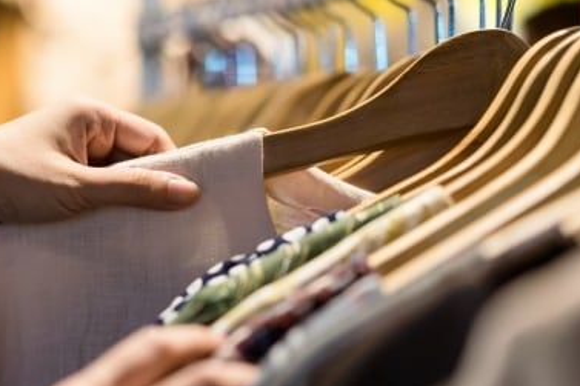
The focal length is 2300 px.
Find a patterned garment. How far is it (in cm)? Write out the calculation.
Location: (265, 263)
Edge pixels: (160, 322), (397, 196)
Size in the image = √((397 - 160)² + (322 - 196)²) = 268 px
True size ≈ 14.9 cm
Distance from the camera = focal length · true size / size in the image = 2300 · 14.9 / 268 = 127.9 cm
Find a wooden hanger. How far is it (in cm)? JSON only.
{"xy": [543, 154], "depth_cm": 129.0}
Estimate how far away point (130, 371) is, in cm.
114.7
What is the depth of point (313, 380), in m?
1.081
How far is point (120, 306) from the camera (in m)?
1.382
